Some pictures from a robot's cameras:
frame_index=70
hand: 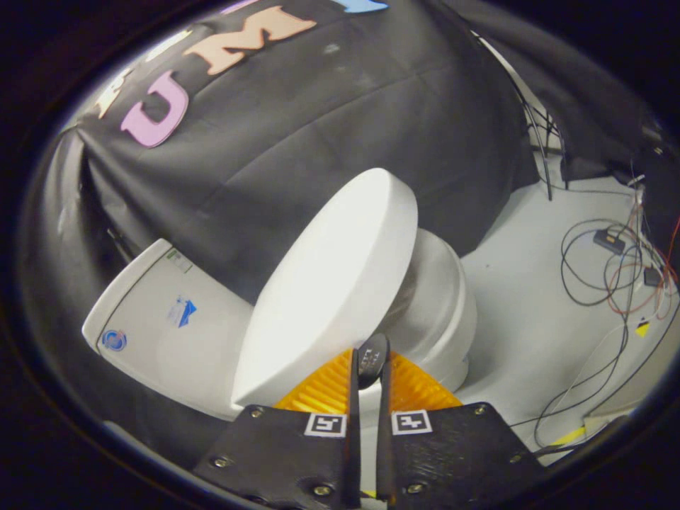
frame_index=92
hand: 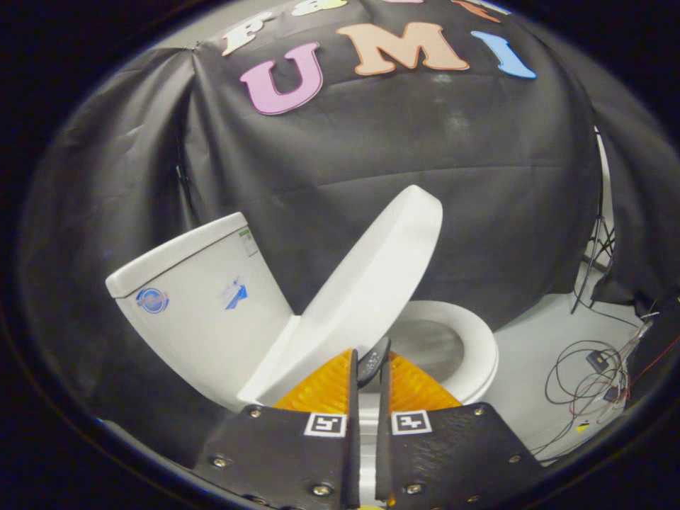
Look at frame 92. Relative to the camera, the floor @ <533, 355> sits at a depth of 0.48 m.
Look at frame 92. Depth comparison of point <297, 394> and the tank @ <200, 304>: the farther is the tank @ <200, 304>.
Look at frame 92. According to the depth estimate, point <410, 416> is 0.06 m from the camera.
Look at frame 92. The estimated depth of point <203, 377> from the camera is 0.30 m.
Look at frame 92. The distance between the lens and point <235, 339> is 0.40 m.
